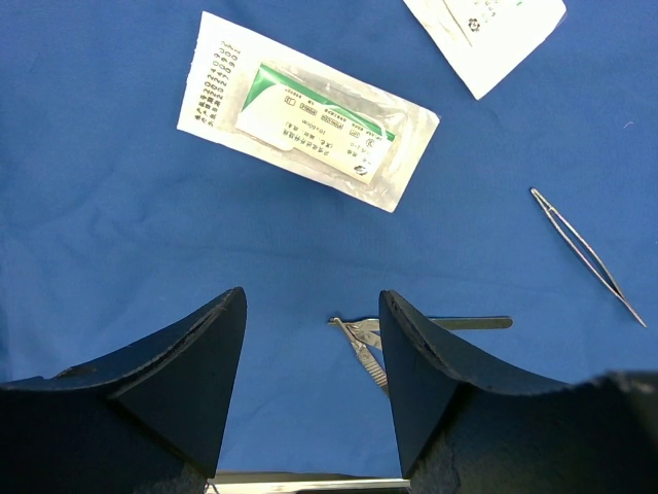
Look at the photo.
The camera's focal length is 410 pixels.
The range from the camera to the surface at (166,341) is 9.3 cm.
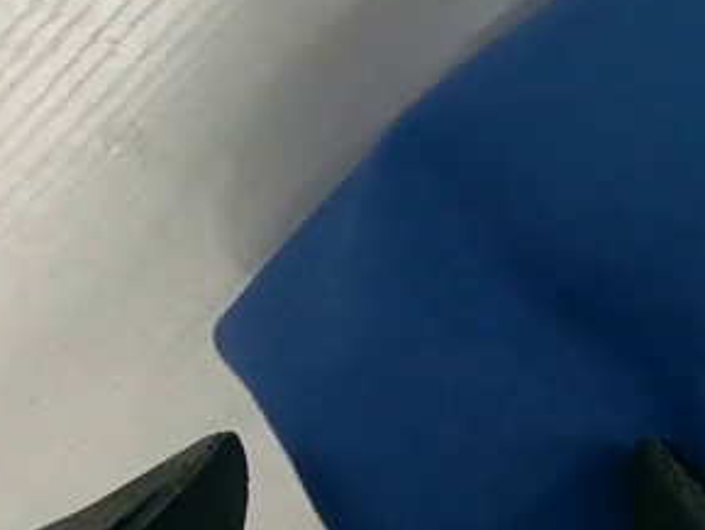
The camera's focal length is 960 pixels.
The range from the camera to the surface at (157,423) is 24.5 cm.
